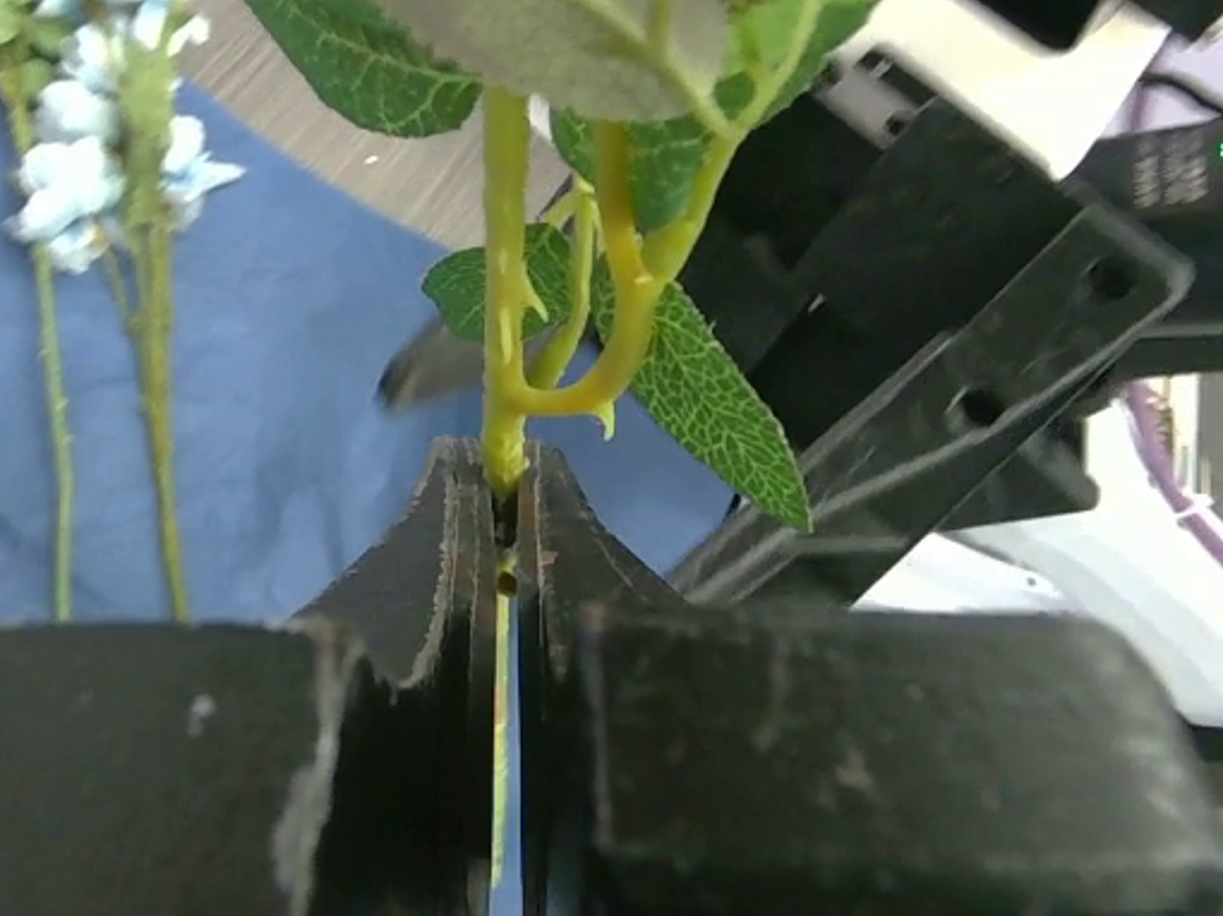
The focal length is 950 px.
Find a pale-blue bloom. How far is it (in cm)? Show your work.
Pixel: (70, 111)
Edge pixels: (37, 108), (116, 111)
Apparent span = √((116 - 37)² + (111 - 108)²) = 79 px
Physical span ≈ 3.9 cm
Distance = focal length · physical span / apparent span = 950 · 3.9 / 79 = 46.9 cm
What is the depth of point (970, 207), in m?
0.19
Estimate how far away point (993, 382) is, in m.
0.17
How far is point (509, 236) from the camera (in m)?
0.10
